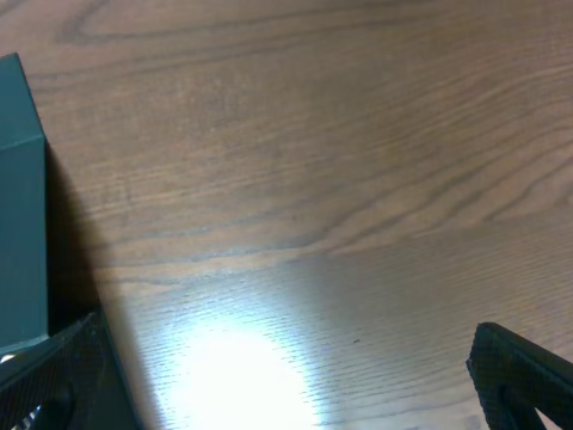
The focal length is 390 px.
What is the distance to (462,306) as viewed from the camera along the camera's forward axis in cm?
36.2

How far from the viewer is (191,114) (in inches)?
13.76

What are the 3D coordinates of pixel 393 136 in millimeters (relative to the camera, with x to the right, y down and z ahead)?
(97, -71, 351)

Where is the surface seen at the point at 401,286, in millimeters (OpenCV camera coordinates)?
(107, 66, 361)

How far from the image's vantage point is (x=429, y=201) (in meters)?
0.355

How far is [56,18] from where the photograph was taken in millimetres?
343

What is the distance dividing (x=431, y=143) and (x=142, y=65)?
0.271m

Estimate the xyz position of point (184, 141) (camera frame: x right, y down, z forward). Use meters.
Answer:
(-0.093, -0.067, 0.351)

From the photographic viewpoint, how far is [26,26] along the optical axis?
13.52 inches

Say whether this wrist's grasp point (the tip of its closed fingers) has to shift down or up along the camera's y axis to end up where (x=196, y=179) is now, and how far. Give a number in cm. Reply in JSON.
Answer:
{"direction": "up", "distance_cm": 6.7}

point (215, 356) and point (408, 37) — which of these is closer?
point (408, 37)

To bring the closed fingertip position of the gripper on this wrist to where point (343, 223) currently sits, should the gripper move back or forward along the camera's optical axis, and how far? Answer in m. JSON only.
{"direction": "forward", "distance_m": 0.262}

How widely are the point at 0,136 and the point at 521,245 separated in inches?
19.33

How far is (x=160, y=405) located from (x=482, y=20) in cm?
46.4

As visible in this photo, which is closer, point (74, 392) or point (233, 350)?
point (74, 392)

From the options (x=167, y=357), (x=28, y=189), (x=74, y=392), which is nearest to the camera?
(x=74, y=392)

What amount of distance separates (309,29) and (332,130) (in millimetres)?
92

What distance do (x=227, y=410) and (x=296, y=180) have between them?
22.9cm

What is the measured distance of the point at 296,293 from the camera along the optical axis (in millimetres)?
362

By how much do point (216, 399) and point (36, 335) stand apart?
0.171m

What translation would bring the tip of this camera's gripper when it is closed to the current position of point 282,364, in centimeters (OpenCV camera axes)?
(-0.3, 10.8, 27.2)

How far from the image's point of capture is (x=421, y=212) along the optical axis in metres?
0.356

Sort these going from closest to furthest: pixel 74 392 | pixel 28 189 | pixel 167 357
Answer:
pixel 74 392 < pixel 28 189 < pixel 167 357

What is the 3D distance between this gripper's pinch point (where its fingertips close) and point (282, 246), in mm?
264

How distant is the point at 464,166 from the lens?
35.2 cm

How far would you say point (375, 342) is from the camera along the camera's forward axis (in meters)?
0.365

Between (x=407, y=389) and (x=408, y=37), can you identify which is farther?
(x=407, y=389)
